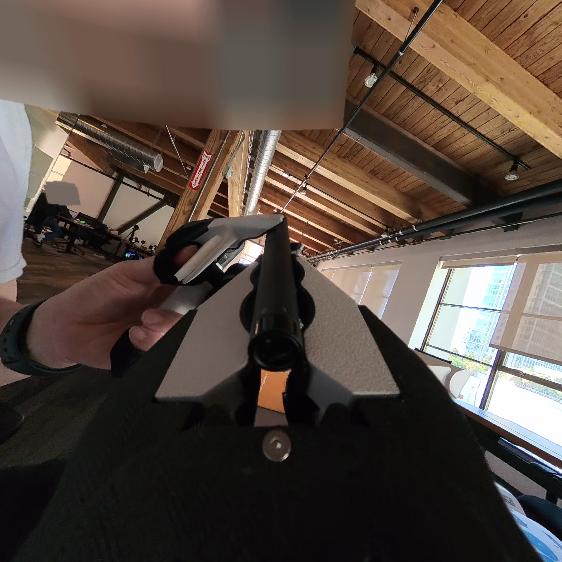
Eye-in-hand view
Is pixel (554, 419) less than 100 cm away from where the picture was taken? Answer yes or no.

no

